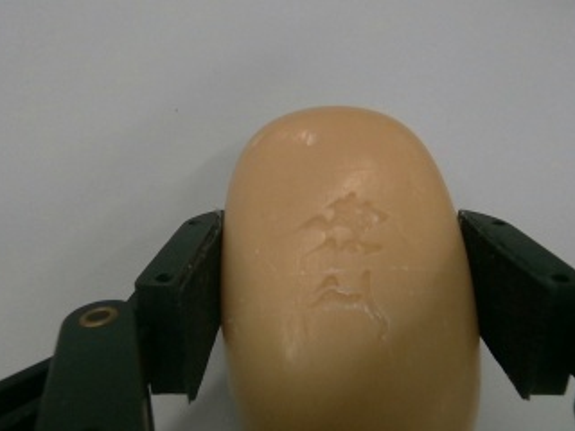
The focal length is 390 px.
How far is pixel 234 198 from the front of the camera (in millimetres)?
91

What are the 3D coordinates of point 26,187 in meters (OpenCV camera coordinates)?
(-0.090, -0.010, 0.135)

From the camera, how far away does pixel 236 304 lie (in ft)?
0.26

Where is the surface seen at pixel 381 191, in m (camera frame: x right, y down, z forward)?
(0.020, -0.005, 0.083)

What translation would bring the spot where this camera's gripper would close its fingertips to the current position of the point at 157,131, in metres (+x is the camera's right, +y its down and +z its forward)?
(-0.062, -0.037, 0.033)

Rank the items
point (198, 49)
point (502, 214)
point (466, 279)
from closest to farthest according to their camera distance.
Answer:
point (466, 279) → point (502, 214) → point (198, 49)

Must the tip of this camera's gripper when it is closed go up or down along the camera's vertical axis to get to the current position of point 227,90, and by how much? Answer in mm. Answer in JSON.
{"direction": "up", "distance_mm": 55}

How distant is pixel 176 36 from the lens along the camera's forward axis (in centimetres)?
16.6

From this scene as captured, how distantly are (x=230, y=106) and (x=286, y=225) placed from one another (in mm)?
84

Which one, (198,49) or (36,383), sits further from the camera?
(198,49)

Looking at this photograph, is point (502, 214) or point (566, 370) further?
point (502, 214)

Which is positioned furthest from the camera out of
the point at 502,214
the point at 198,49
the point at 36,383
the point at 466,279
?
the point at 198,49

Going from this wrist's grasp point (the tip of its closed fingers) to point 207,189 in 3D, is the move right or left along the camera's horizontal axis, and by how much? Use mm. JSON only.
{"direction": "left", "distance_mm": 41}

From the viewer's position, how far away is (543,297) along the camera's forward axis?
65mm

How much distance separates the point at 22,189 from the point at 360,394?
13.0cm

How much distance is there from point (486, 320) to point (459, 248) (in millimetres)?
16

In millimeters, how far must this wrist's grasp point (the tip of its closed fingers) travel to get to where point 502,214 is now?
63

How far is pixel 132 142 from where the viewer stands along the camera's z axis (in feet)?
0.47

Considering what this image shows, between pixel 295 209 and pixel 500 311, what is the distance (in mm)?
46

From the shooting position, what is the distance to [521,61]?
0.521ft

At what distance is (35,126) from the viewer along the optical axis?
0.480 feet

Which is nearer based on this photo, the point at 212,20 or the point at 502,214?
the point at 502,214

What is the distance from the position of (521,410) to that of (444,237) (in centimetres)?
6.2

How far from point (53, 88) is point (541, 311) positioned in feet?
0.57

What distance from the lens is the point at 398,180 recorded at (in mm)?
85

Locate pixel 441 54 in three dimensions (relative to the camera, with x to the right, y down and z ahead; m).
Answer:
(0.065, -0.068, 0.161)

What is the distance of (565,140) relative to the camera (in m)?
0.14
